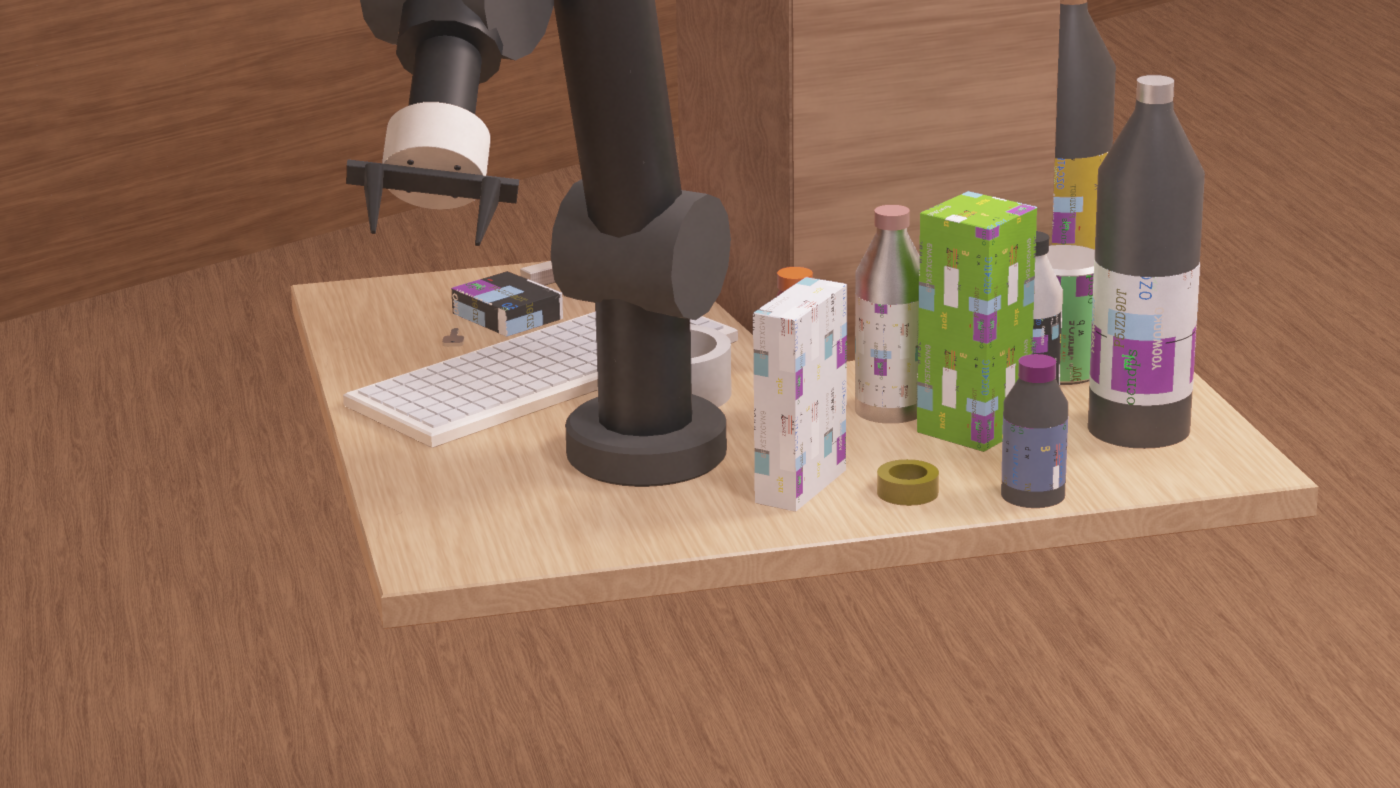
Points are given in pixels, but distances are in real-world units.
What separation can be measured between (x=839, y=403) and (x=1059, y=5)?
0.47 m

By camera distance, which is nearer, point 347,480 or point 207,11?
point 347,480

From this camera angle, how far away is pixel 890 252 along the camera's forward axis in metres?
2.36

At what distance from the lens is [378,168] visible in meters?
1.99

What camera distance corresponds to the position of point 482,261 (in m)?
4.96

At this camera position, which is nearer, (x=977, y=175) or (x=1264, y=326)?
(x=977, y=175)

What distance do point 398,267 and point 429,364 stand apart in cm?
240.9

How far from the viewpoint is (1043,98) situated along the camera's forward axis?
2.52 meters

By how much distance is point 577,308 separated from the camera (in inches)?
105.72

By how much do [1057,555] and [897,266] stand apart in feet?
5.00

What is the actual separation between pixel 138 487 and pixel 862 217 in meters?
1.88

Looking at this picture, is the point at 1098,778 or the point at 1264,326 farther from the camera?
the point at 1264,326

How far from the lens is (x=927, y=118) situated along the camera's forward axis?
2485 millimetres

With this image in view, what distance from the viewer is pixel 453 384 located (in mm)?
2465

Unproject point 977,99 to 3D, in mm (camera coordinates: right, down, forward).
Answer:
(250, -266, 2497)

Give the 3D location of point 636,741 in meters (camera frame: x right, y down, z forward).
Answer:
(-0.077, 0.422, 3.356)

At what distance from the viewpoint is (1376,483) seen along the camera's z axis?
158.07 inches
